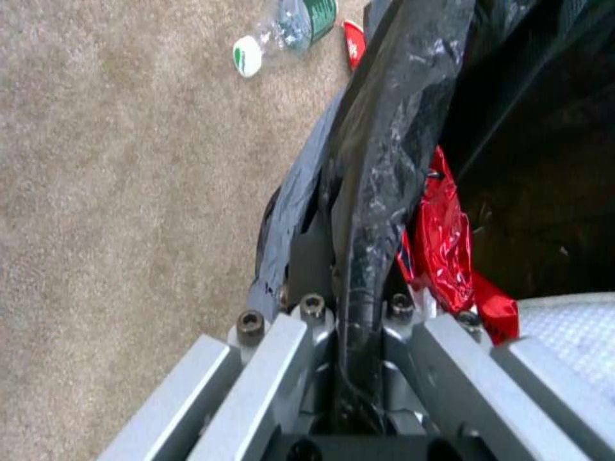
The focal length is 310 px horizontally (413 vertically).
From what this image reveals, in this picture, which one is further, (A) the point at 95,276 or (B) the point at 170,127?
(B) the point at 170,127

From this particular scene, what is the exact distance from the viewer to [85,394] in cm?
28.0

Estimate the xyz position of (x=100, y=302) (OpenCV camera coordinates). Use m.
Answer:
(-0.191, 0.051, 0.290)

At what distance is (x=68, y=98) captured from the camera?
290mm

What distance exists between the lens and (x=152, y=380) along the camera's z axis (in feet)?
1.029

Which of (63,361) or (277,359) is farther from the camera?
(63,361)

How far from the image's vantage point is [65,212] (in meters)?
0.280

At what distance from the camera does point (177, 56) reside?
35.2 cm

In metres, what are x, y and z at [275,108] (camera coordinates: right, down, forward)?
(-0.042, -0.123, 0.421)

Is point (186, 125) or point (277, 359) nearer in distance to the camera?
point (277, 359)

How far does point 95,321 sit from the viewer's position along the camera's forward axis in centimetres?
28.6

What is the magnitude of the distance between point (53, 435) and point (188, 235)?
0.563ft

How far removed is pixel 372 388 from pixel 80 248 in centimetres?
30.1

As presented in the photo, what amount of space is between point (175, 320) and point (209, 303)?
0.038 m

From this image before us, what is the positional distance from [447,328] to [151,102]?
344 mm

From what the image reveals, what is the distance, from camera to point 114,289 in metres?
0.297

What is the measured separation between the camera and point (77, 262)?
0.282 m

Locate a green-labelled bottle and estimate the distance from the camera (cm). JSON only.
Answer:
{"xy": [288, 25], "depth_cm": 39.6}
